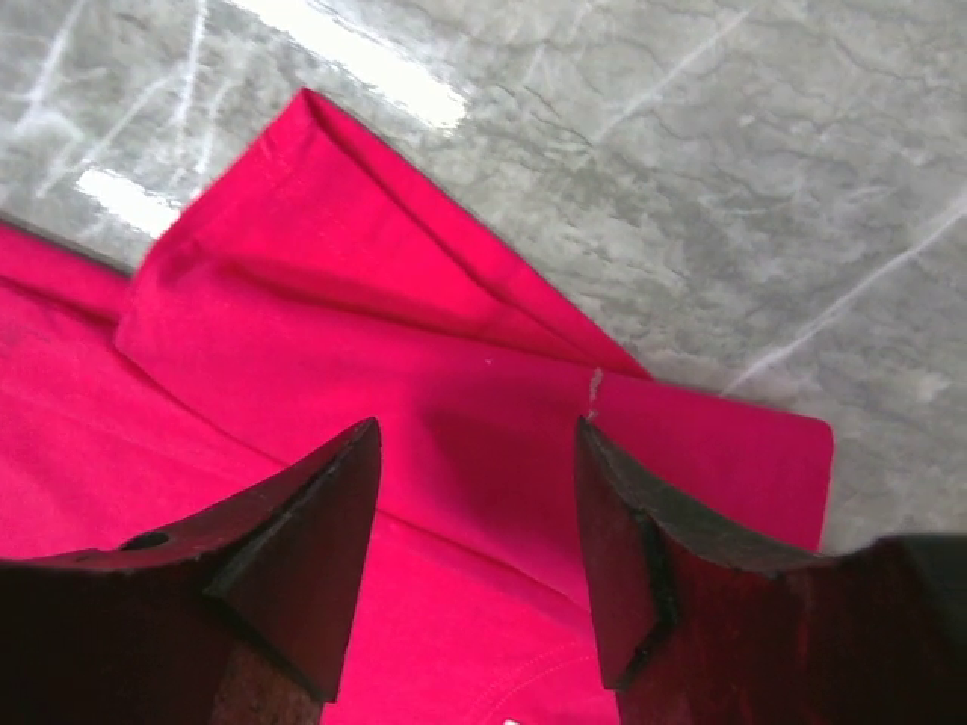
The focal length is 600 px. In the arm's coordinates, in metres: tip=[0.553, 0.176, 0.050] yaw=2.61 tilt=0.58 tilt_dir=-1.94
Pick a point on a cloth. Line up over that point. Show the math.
Cloth: pixel (324, 293)
Where the gripper would land: (487, 396)
Error right in the image ~ -0.048 m
Error up in the image ~ 0.029 m
Image right, in the arm's axes = (cos(yaw), sin(yaw)) = (cos(2.61), sin(2.61)) = (-0.862, 0.507)
Image up, in the arm's axes = (-sin(yaw), cos(yaw)) = (-0.507, -0.862)
Move = error right * image right + error up * image up = -0.048 * (-0.862, 0.507) + 0.029 * (-0.507, -0.862) = (0.027, -0.049) m
New position = tip + move = (0.553, 0.176) + (0.027, -0.049) = (0.580, 0.127) m
Distance to move = sqrt(0.027**2 + (-0.049)**2) = 0.056 m
Lined up before the move (within 0.02 m)? 0.056 >= 0.02, so no
